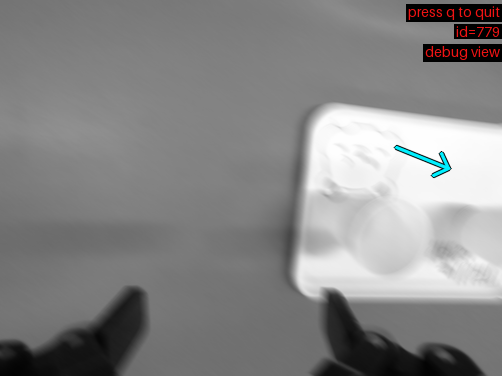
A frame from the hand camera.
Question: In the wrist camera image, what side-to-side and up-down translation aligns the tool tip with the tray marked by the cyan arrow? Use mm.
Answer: 246 mm to the right / 73 mm up

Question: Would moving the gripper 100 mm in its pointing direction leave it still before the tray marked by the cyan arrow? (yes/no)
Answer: yes

